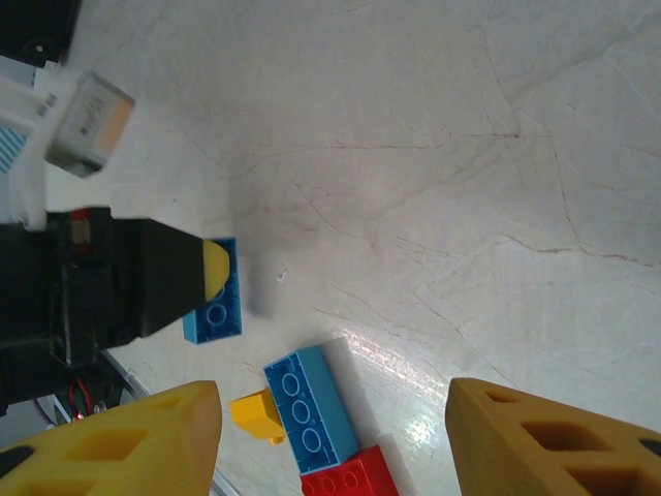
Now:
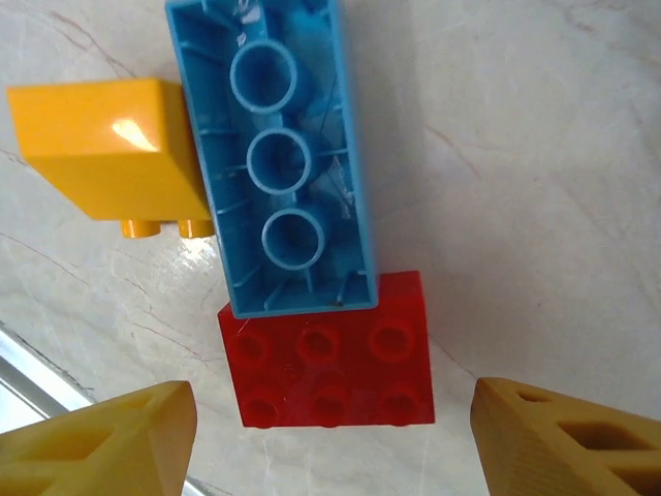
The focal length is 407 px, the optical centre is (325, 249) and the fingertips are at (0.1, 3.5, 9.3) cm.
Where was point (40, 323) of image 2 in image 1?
[252, 491]
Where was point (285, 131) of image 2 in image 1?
[300, 401]
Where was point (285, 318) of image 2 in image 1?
[315, 473]
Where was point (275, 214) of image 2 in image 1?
[304, 431]
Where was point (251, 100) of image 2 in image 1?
[289, 392]
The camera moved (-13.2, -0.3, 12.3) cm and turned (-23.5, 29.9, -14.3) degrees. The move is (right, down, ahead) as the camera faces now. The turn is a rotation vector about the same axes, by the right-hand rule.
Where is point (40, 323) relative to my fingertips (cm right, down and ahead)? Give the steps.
Match in image 1: (252, 491)
Lens distortion: small
With the camera's turn undone = (252, 491) rotated by (23.5, -29.9, 14.3) degrees = (-34, 280)
Parallax in x = -34 - 40 = -74 px
Pixels from centre = -34 - 325 = -359 px
Depth = (focal length * move right - pixels from centre * move ahead) / parallax = (407 * (-13.2) - (-359) * 12.3) / (-74) = (-5372.4 - (-4415.7)) / (-74) = -956.7 / (-74) = 12.9 cm
Right of the camera ~ -9.2 cm
Down from the camera ~ 2.4 cm
Offset = (right, down, depth) - fingertips = (-9.2, 2.4, 12.9) - (0.1, 3.5, 9.3) = (-9.3, -1.1, 3.6) cm
If I closed now, would that point be between the fingertips? no
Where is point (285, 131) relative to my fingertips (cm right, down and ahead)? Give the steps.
Match in image 1: (300, 401)
Lens distortion: small
With the camera's turn undone = (300, 401) rotated by (23.5, -29.9, 14.3) degrees = (43, 196)
Parallax in x = 43 - 285 = -242 px
Pixels from centre = 43 - 325 = -282 px
Depth = (focal length * move right - pixels from centre * move ahead) / parallax = (407 * (-13.2) - (-282) * 12.3) / (-242) = (-5372.4 - (-3468.6)) / (-242) = -1903.8 / (-242) = 7.9 cm
Right of the camera = (x - centre x) * depth / focal length = (285 - 325) * 7.9 / 407 = -0.8 cm
Down from the camera = (y - centre y) * depth / focal length = (131 - 249) * 7.9 / 407 = -2.3 cm
Offset = (right, down, depth) - fingertips = (-0.8, -2.3, 7.9) - (0.1, 3.5, 9.3) = (-0.9, -5.8, -1.4) cm
If I closed now, would that point be between the fingertips? no
